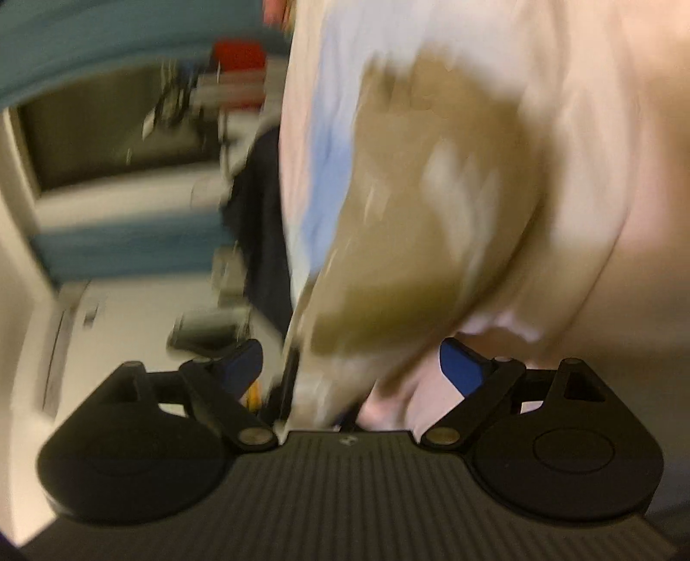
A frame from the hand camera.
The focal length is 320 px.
Checking the surface at (554,91) against the surface at (186,348), the one with less depth is the surface at (554,91).
Checking the surface at (87,275) against the surface at (238,64), the one with less depth is the surface at (238,64).
Checking the surface at (132,212) against the surface at (187,305), the one with less depth is the surface at (132,212).
